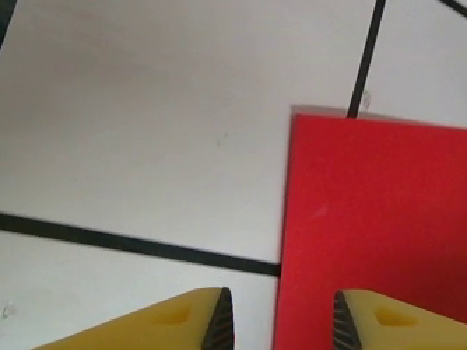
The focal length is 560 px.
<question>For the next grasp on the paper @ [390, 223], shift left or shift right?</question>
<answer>right</answer>
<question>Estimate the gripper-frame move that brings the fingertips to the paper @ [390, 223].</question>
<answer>36 mm right, 40 mm down, 77 mm forward</answer>
